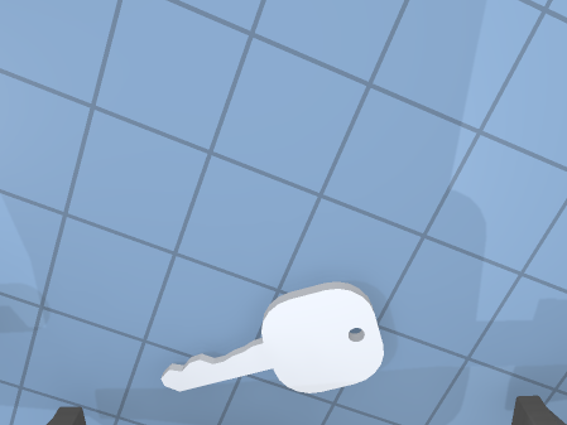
- distance from camera to the point at (565, 275)? Measure in cm.
- 12 centimetres
- Estimate how far the key located at (299, 343) lies from the point at (100, 285) in the physical scene. Measure in cm.
- 5 centimetres
- Guess how far the key located at (299, 343) is from the lens. Measure in cm.
- 12 centimetres
- How far would I have to move to get from the point at (269, 183) to the point at (472, 20) in a straight line? Measure in cm.
- 5 centimetres
